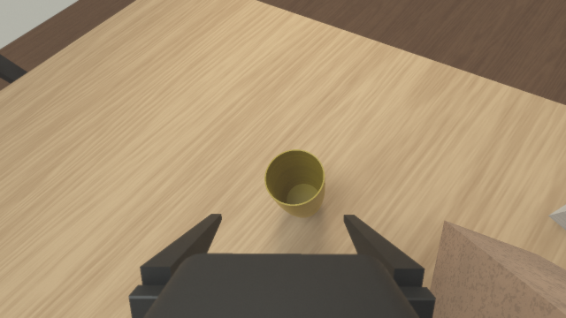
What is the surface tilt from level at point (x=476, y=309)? 90°
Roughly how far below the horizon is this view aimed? 61°
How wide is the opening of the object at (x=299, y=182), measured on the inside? 0.050 meters
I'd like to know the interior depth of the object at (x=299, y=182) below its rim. 0.071 meters
